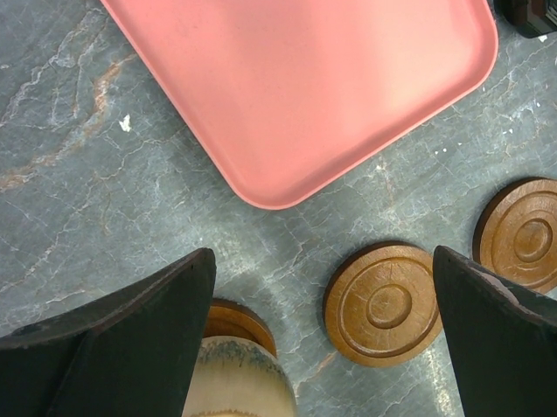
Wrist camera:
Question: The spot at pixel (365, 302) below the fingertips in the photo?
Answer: Yep

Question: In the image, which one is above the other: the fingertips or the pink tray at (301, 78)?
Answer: The pink tray at (301, 78)

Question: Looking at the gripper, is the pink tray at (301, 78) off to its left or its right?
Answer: Left

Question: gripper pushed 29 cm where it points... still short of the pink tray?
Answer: Nope

